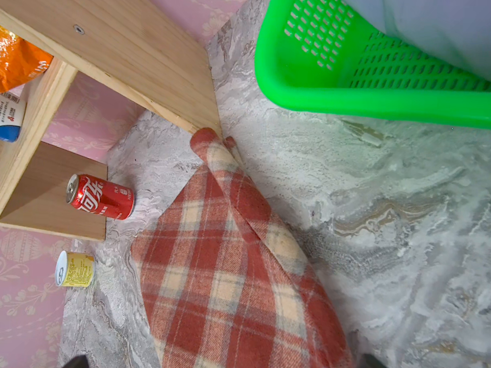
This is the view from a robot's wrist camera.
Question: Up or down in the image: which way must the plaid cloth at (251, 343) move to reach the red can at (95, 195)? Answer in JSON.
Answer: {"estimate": "up"}

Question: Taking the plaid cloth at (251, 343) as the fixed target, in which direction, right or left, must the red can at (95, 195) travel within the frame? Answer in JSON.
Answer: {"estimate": "right"}

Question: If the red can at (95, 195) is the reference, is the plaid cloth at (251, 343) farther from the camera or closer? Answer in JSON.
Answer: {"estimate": "closer"}

